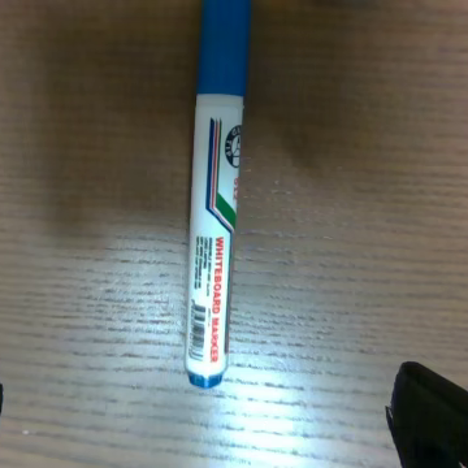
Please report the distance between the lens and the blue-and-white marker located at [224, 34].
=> ~124 mm
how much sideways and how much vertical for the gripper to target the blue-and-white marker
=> 10 mm to the right and 71 mm up
